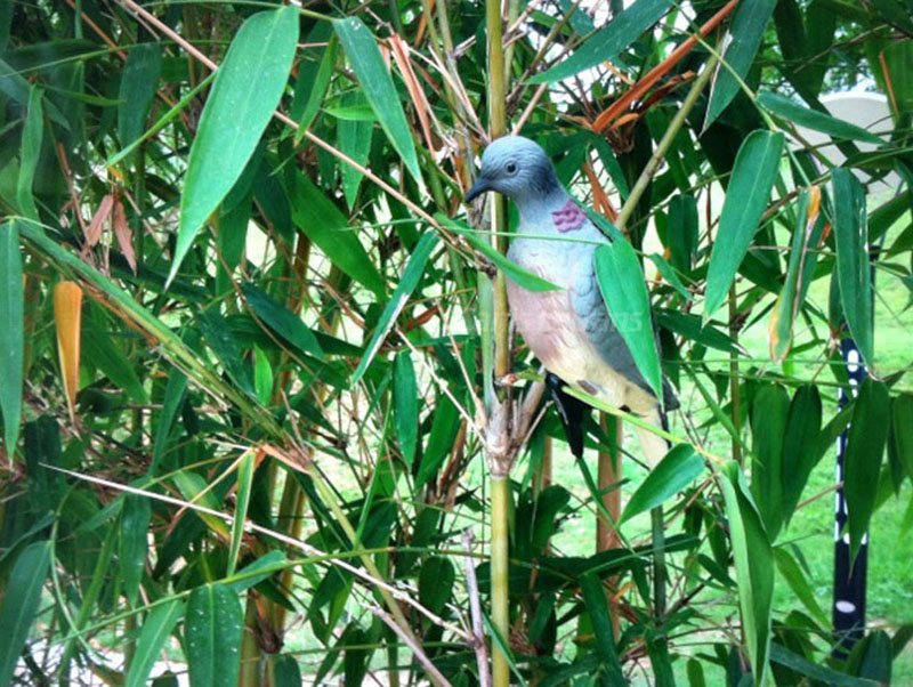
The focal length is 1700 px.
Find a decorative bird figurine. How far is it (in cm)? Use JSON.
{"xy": [571, 307], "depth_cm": 118.9}
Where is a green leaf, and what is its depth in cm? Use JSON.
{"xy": [234, 116], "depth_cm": 97.3}
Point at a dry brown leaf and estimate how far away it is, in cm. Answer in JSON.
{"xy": [69, 337], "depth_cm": 121.3}
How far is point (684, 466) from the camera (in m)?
1.081
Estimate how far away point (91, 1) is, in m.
1.424
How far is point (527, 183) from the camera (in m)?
1.172
